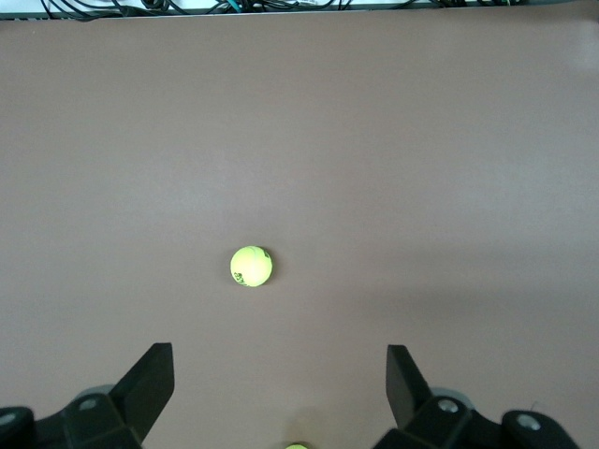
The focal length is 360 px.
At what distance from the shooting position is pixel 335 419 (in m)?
0.649

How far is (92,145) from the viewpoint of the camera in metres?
0.650

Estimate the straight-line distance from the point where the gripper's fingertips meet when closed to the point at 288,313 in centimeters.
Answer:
49.0

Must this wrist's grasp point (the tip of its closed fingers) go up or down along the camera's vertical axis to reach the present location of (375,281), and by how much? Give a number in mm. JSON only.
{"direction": "down", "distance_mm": 30}

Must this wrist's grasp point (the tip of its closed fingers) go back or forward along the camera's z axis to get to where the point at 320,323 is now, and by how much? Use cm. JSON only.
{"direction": "forward", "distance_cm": 47.9}

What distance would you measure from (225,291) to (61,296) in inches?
12.12

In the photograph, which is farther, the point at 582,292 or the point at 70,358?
the point at 70,358

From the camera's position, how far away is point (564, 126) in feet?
1.998

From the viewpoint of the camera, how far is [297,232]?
0.639 m

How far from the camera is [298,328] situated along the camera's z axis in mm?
646

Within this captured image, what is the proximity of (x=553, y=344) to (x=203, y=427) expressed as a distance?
0.641 m

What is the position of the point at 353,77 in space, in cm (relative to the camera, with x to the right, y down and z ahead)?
(8.8, -26.1, 62.3)

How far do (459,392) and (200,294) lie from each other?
1.610 ft

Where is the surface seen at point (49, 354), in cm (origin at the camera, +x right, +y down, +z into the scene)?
(-47.3, 23.6, 67.1)

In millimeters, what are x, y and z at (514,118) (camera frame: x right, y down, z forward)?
(361, -188, 613)

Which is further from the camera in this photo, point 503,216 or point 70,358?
point 70,358

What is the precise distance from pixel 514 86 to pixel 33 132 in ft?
2.802

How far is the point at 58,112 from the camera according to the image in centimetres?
65.1

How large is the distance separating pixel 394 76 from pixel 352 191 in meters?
0.210

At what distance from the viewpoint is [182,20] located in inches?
24.94

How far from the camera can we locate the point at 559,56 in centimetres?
60.5

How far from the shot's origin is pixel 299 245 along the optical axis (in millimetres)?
639

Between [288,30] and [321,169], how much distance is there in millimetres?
248

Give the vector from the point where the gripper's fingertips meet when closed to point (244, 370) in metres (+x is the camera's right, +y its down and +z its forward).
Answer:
(-0.094, 0.196, 0.490)
